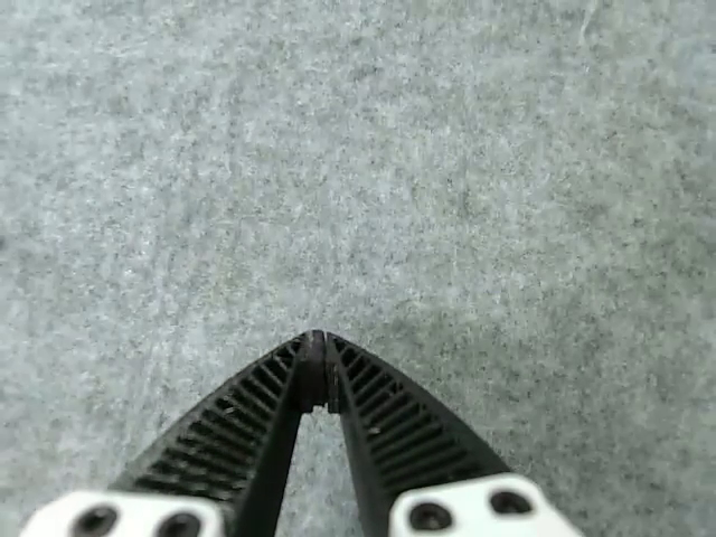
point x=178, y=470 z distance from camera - 0.084 m.
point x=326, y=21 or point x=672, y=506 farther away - Point x=326, y=21.
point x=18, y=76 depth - 0.203 m.
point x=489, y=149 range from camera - 0.162 m.
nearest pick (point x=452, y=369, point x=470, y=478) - Point x=470, y=478.
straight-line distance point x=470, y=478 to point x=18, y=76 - 0.221 m.
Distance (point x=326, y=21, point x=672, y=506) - 0.182 m.
